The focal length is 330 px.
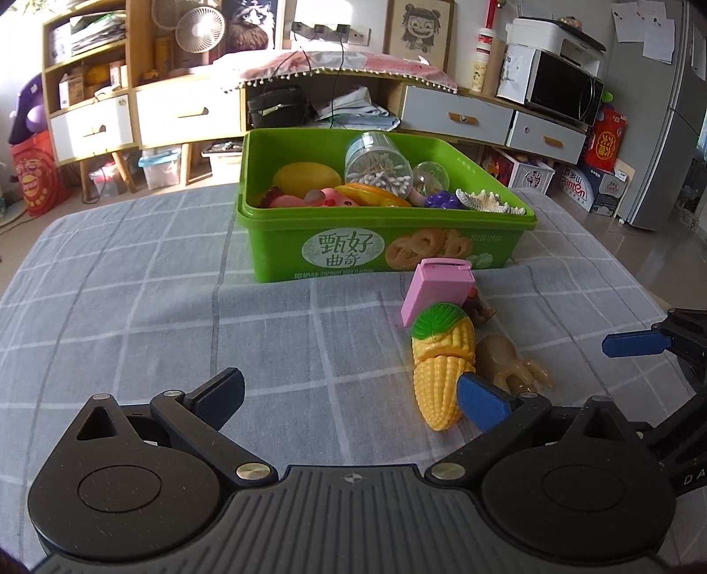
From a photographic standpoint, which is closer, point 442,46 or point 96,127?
point 96,127

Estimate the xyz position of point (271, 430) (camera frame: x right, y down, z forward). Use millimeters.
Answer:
(-44, 72, 167)

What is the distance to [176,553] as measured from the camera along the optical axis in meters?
0.03

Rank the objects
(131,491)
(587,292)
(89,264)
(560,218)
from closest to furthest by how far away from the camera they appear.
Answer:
(131,491) → (89,264) → (587,292) → (560,218)

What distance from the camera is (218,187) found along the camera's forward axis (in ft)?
1.19

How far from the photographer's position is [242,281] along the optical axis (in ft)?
0.81

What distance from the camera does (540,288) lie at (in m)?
0.29

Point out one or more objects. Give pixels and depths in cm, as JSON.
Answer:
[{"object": "green bin", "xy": [385, 247], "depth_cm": 24.4}, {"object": "checked cloth", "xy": [133, 309], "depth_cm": 21.3}]

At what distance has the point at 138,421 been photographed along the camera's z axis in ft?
0.25

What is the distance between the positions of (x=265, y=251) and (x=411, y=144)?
0.894 ft

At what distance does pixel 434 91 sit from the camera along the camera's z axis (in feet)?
3.19

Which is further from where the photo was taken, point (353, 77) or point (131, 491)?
point (353, 77)

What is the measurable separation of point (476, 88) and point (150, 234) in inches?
57.80

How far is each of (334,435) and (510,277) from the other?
221mm

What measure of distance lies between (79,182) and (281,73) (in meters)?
1.06

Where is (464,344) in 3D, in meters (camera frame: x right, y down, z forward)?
(0.063, 0.026, 0.178)

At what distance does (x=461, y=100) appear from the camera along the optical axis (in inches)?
39.65

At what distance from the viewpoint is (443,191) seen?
0.31 m
